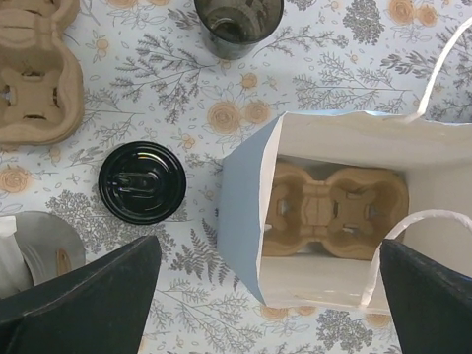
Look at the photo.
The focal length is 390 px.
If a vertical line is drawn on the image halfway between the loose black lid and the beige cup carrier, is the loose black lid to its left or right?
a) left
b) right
b
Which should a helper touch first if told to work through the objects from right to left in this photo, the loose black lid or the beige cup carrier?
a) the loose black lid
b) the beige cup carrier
a
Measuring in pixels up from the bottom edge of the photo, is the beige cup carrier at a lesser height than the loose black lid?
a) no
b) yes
a
